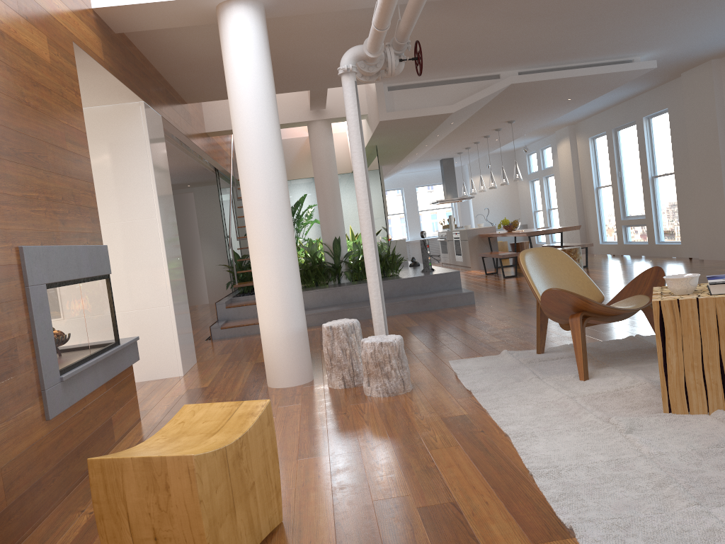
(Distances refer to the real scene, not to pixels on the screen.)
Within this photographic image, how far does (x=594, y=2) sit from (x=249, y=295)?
5491 mm

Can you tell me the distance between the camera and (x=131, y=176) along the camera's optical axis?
16.8ft

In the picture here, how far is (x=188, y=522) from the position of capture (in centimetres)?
172

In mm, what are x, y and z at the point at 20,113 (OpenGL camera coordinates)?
(-1512, 699, -2772)

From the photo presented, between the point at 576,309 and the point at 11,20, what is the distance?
320cm

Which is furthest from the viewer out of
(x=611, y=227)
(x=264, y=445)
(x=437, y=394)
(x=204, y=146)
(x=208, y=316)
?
(x=611, y=227)

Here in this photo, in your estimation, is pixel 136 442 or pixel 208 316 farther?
pixel 208 316

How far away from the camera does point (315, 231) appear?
1280cm

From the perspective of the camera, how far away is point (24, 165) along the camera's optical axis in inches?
108

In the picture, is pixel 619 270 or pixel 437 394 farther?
pixel 619 270

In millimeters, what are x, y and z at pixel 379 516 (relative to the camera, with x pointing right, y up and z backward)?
(59, -839, -2153)

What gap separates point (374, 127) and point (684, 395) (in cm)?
579

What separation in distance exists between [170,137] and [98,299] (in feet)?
12.4

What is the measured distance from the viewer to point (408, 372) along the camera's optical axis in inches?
150

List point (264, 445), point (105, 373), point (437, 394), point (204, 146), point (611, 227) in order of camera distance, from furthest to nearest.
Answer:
point (611, 227) > point (204, 146) > point (437, 394) > point (105, 373) > point (264, 445)

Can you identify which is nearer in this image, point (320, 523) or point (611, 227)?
point (320, 523)

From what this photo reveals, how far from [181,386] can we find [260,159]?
1.86m

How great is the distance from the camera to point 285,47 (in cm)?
558

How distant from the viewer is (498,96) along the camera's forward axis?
319 inches

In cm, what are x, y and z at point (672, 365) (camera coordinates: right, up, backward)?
(135, -41, -274)

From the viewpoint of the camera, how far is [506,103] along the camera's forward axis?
8.62 meters

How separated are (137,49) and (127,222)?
1400 mm

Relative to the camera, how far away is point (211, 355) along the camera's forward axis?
6121 millimetres
